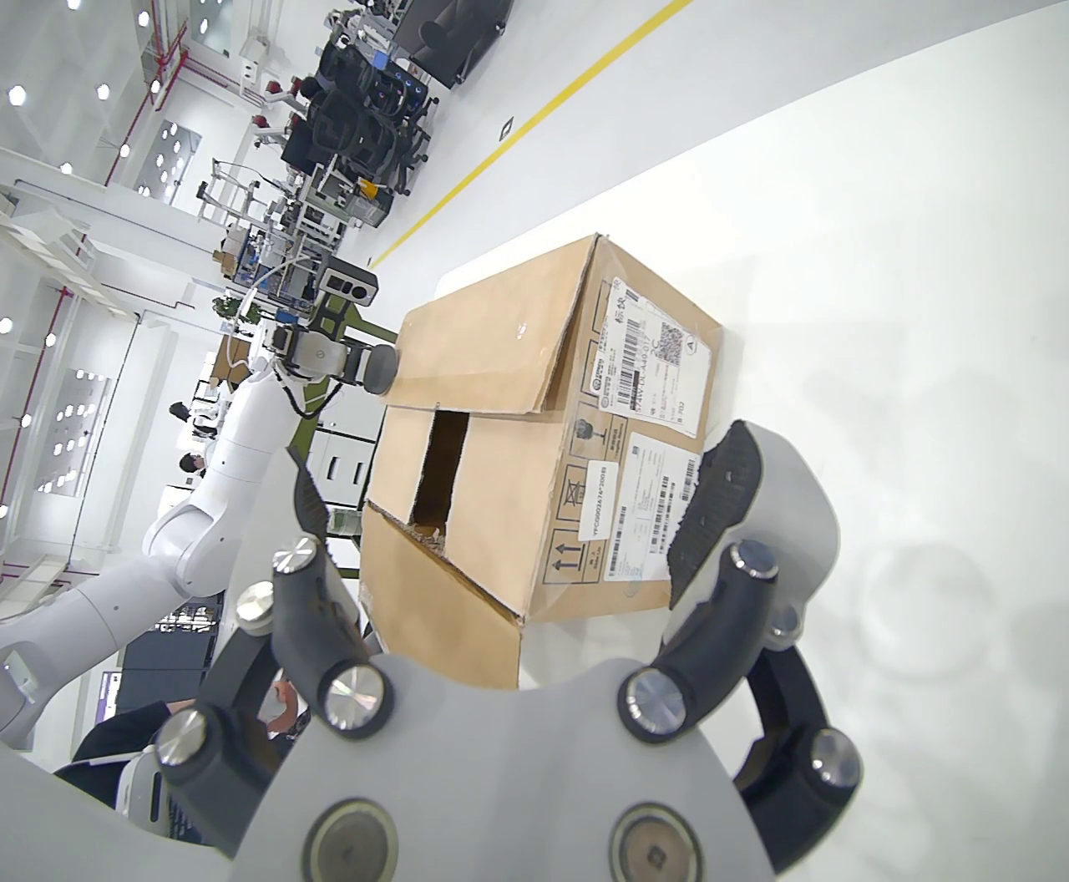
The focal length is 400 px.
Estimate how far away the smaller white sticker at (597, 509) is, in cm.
24.8
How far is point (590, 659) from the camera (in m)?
0.364
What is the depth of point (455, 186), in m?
2.724
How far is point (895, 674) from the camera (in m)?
0.198
